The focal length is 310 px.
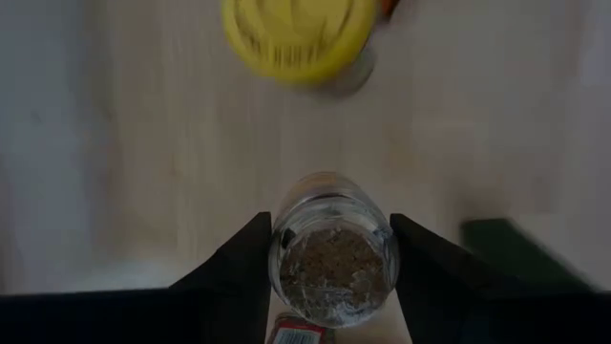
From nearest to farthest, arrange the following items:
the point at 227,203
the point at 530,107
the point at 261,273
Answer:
the point at 261,273 → the point at 530,107 → the point at 227,203

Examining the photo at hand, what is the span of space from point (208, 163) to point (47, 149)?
0.148 metres

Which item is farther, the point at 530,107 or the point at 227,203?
the point at 227,203

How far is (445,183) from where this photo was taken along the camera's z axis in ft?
0.639

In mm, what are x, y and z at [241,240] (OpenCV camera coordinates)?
(-18, 17, 82)

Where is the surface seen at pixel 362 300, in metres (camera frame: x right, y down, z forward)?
(0.015, 0.034, 0.083)

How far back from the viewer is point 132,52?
0.728 feet

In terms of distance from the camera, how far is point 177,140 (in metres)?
0.227

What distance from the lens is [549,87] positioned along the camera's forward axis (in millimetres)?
174

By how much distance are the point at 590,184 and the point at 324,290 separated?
0.189 m

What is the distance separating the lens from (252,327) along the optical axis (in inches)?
2.69

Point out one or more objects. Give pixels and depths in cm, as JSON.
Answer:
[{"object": "small pale-capped jar", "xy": [333, 258], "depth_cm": 8.2}]

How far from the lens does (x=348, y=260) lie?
82mm

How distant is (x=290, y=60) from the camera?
93 millimetres

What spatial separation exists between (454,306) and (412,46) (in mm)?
162

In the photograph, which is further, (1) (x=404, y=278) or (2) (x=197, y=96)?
(2) (x=197, y=96)

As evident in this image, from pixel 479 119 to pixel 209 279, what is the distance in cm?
18.2

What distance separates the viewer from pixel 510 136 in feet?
0.599
